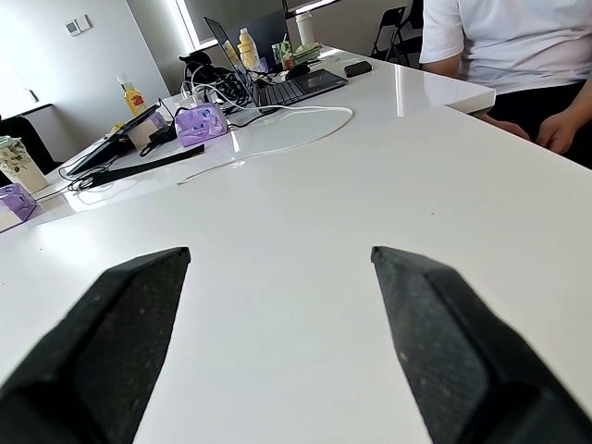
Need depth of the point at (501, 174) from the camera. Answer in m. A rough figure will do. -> ~0.27 m.
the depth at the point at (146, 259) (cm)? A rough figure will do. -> ~8 cm.
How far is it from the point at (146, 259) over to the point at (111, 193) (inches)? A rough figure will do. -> ~23 in.
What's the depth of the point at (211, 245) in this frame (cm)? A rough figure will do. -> ~31 cm.
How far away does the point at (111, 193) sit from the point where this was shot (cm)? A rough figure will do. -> ~57 cm.
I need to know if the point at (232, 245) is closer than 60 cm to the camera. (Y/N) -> Y.
